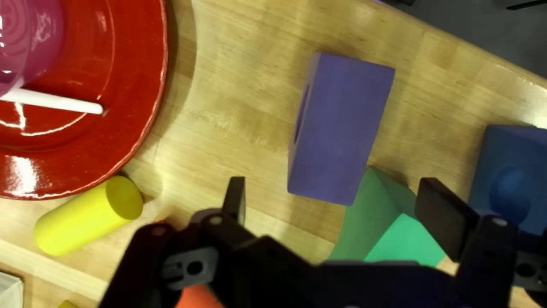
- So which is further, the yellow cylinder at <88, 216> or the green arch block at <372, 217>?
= yellow cylinder
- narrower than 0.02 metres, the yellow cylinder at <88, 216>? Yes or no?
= No.
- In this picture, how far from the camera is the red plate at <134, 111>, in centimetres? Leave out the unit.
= 22
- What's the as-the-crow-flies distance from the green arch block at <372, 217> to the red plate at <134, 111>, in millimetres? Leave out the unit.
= 178
